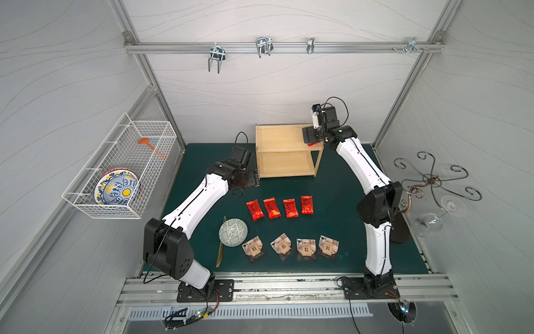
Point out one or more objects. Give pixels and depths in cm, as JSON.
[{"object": "metal double hook", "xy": [217, 52], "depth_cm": 79.9}, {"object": "metal scroll glass holder", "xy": [425, 164], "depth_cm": 72.9}, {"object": "green patterned bowl", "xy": [232, 232], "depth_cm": 88.3}, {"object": "aluminium top rail", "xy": [276, 47], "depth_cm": 80.0}, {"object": "metal clamp hook", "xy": [412, 46], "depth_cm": 78.0}, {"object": "metal loop hook", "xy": [264, 43], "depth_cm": 77.9}]
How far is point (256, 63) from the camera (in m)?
0.899
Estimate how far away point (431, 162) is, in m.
0.732
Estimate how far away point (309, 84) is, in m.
0.984
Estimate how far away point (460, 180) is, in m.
0.673
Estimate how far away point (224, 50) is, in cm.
80.9
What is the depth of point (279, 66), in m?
0.912
